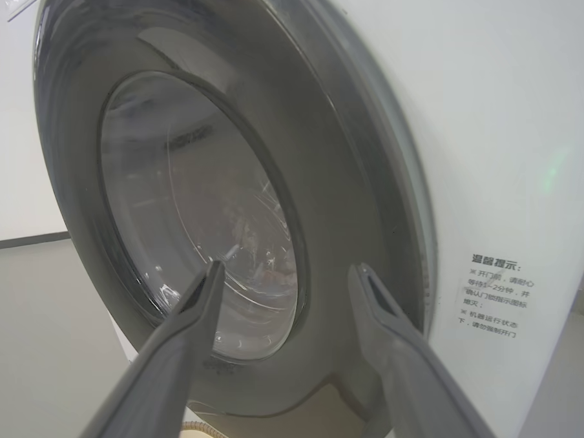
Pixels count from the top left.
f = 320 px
[request] For this image, is pixel (363,174) less than 30 centimetres away from the camera? Write 1 for yes and 0 for no.
[reply] 1
[request] Using depth, how far is pixel (119,214) from pixel (535,241)? Measure in cm.
[reply] 42 centimetres.
[request] Is pixel (108,380) more distant from the camera than 200 centimetres? Write 1 for yes and 0 for no.
[reply] 0
[request] Using depth, how far is pixel (473,98) from pixel (108,380)? Measure in cm.
[reply] 91 centimetres.
